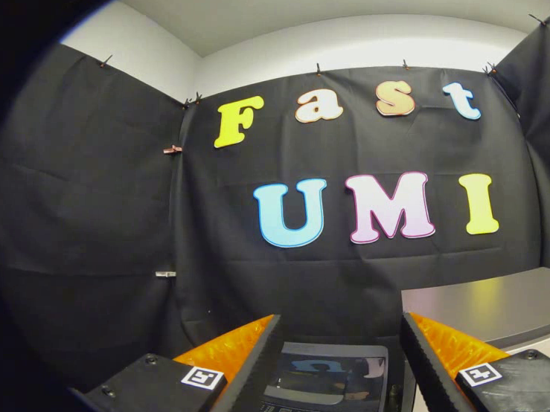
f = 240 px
The range from the camera to the washing machine at pixel [325, 396] is 28.8 centimetres.
The distance between the lens and pixel [144, 157] is 109.4 centimetres.
When pixel [335, 175] and pixel [330, 48] are compared by distance to the camera, the closer is pixel [335, 175].
Pixel [225, 217] sits 111.0 centimetres from the camera.
In this image, the depth of pixel [190, 122] is roughly 134.1 centimetres.
